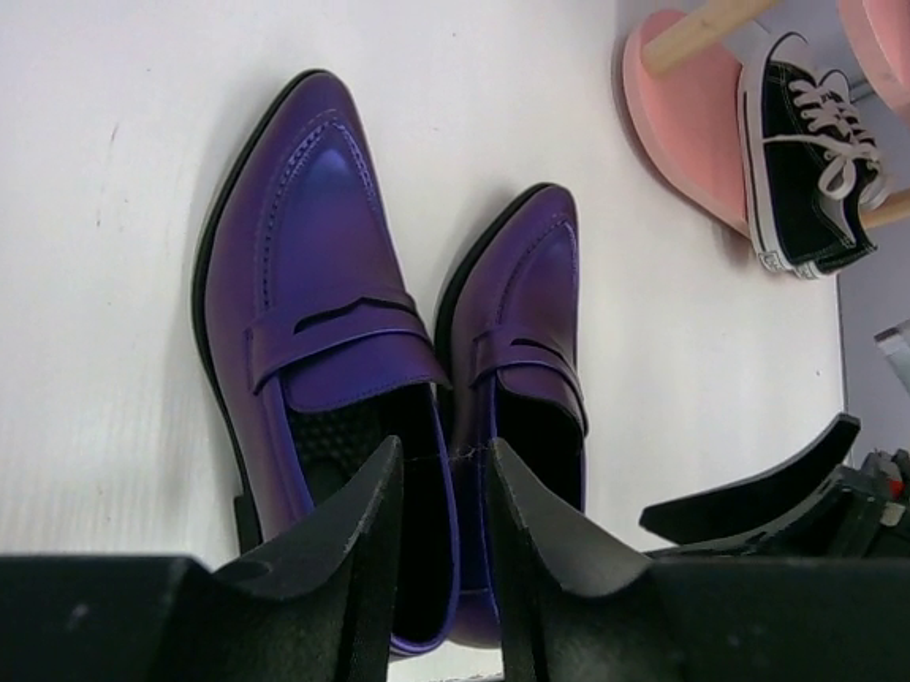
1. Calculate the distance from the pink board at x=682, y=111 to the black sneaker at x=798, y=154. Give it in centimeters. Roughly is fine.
13 cm
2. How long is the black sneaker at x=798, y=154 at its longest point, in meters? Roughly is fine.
0.25 m
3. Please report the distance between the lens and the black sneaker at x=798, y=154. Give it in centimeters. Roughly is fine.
58 cm
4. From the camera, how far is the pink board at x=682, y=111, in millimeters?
556 mm
